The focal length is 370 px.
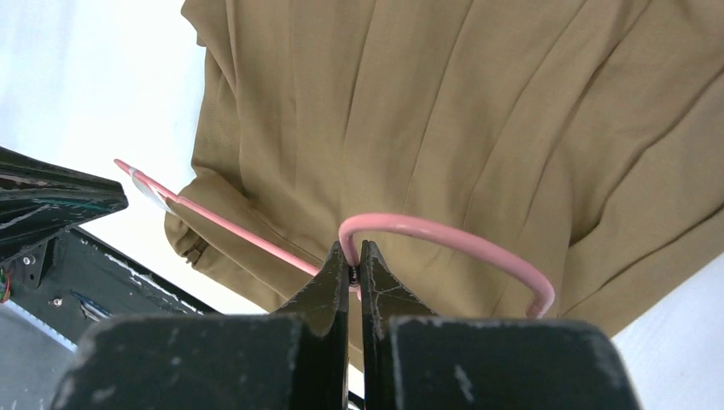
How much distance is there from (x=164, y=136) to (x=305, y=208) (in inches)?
6.37

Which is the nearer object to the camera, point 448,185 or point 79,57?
point 448,185

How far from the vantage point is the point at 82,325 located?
388 mm

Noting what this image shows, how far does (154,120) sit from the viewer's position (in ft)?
1.105

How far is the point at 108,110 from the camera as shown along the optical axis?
35.2 cm

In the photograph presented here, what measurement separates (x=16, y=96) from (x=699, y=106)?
584mm

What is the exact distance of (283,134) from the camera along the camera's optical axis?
0.266 metres

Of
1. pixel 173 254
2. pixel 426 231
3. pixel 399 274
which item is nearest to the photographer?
pixel 426 231

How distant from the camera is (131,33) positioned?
33.4 centimetres

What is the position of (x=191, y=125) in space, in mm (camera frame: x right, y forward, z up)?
(-150, 326, 72)

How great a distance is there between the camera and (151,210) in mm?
351

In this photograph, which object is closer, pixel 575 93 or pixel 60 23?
pixel 575 93

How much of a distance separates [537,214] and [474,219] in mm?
40

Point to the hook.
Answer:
(445,231)

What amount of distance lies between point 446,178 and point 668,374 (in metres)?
0.196

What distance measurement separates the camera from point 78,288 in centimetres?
38.6

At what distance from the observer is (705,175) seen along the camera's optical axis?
216 mm

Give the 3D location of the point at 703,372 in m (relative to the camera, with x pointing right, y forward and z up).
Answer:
(0.221, 0.237, -0.107)
